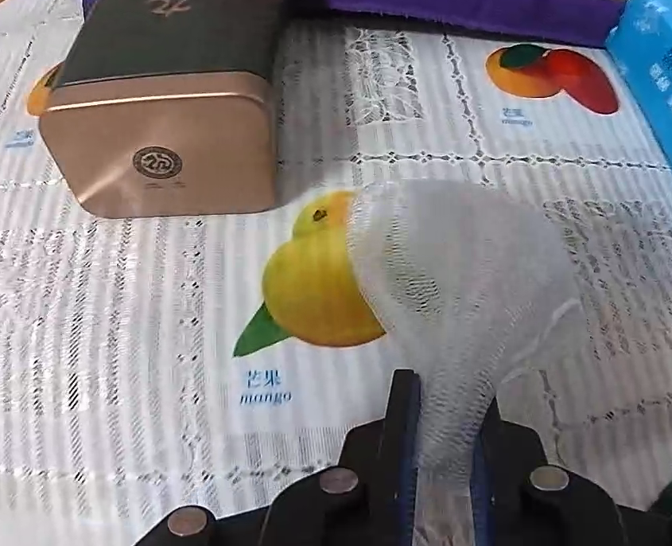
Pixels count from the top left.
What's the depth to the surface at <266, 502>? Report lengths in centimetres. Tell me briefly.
Roughly 14.3 centimeters.
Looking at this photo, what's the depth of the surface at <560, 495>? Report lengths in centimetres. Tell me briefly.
It's roughly 6.7 centimeters from the lens.
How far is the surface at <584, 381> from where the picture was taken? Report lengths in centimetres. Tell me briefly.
Somewhere near 16.3 centimeters.
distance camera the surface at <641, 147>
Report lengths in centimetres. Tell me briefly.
About 22.1 centimeters.
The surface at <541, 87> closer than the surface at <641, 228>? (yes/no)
No.
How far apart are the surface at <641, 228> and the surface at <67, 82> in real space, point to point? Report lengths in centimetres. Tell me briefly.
~24.4 centimeters
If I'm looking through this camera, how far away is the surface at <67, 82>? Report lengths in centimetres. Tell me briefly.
It's roughly 13.4 centimeters from the lens.
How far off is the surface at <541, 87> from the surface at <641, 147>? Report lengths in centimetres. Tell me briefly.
Roughly 6.5 centimeters.
